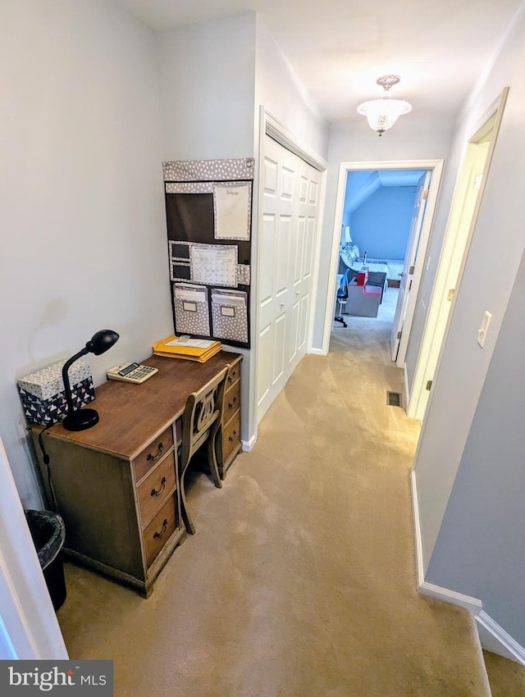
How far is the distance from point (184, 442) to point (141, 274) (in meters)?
0.94

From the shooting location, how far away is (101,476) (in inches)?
48.0

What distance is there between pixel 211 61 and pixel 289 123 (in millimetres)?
654

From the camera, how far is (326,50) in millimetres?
1767

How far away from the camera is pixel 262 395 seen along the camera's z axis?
252 centimetres

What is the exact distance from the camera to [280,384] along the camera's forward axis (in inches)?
117

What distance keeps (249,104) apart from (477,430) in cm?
174

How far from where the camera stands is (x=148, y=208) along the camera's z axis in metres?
1.76

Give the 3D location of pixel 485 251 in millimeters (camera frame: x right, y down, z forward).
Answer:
(914, -399, 1328)

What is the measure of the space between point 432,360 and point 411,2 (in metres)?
2.04

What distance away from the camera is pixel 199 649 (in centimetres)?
120

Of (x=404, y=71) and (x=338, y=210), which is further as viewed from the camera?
(x=338, y=210)

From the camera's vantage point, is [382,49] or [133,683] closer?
[133,683]

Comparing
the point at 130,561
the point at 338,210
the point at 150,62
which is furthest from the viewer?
the point at 338,210

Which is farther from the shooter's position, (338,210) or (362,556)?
(338,210)

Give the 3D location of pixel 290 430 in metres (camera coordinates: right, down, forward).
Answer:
(0.22, 0.63, 2.47)

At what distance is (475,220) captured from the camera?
1.56 m

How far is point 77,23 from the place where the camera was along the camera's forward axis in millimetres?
1249

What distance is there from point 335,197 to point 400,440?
2.41 m

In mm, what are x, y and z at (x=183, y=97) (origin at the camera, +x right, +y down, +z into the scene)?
(-409, -1295, 1673)

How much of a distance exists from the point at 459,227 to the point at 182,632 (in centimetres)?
268

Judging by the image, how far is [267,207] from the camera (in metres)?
2.00

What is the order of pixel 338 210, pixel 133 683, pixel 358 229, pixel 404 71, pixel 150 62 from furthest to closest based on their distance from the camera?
pixel 358 229 → pixel 338 210 → pixel 404 71 → pixel 150 62 → pixel 133 683
